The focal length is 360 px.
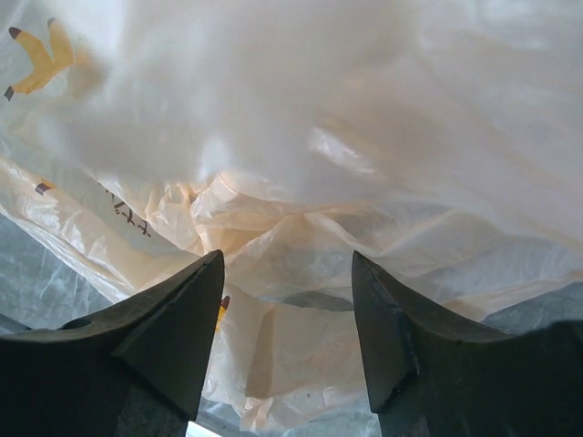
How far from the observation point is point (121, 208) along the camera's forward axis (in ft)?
0.644

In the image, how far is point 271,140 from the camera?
0.175 meters

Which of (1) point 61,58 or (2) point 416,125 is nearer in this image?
(2) point 416,125

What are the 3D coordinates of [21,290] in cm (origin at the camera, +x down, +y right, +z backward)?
(6.5, -24.4, -31.1)

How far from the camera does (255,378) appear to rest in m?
0.174

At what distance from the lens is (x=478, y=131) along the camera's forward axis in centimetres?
15.8

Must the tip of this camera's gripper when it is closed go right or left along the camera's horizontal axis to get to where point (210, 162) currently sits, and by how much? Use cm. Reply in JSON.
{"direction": "left", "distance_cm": 4.0}

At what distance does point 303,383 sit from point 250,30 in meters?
0.177

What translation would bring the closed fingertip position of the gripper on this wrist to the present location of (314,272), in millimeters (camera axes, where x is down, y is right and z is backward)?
(8, 13, -22)

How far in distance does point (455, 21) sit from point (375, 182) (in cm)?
7.8

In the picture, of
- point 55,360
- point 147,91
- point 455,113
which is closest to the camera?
point 55,360

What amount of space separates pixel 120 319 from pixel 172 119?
0.458 feet

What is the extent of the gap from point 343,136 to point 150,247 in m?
0.115

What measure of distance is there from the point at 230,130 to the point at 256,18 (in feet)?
0.186

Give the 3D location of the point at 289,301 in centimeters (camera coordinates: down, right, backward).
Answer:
(4.5, -0.5, -18.8)

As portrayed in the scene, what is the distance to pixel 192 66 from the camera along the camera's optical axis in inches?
7.31

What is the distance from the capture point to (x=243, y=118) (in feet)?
0.591

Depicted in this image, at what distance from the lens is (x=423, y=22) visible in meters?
0.159

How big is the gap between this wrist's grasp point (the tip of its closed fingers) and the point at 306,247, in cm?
2.3

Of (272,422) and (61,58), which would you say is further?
(61,58)

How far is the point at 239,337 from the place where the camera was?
0.570 ft

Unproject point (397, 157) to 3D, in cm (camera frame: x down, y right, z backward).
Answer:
(-2.8, 4.6, -16.7)

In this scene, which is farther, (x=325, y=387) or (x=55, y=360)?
(x=325, y=387)

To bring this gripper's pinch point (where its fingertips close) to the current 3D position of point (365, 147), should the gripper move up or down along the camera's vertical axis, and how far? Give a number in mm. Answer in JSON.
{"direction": "up", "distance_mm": 51}

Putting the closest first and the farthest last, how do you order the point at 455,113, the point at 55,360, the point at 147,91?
the point at 55,360 < the point at 455,113 < the point at 147,91

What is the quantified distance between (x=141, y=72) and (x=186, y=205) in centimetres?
8.0

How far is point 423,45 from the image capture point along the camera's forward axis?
0.160 meters
